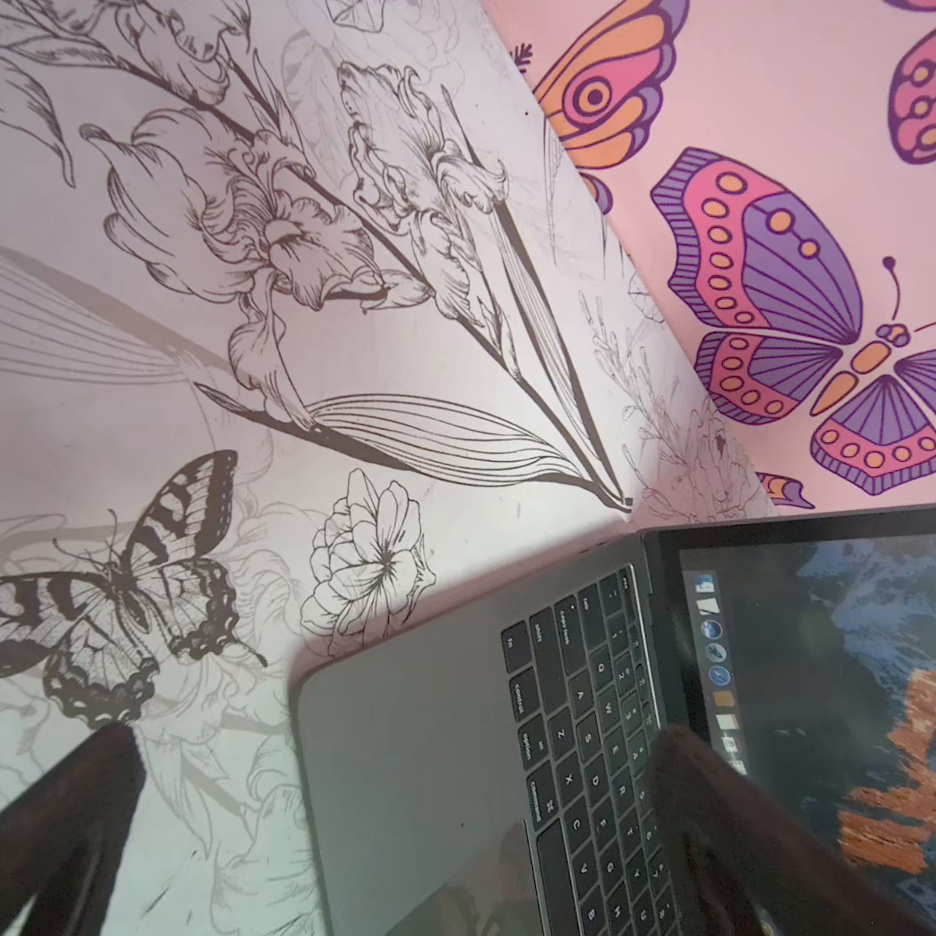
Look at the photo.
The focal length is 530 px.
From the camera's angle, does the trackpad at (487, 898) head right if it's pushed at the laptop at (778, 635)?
yes
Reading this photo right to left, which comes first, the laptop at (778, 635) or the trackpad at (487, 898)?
the laptop
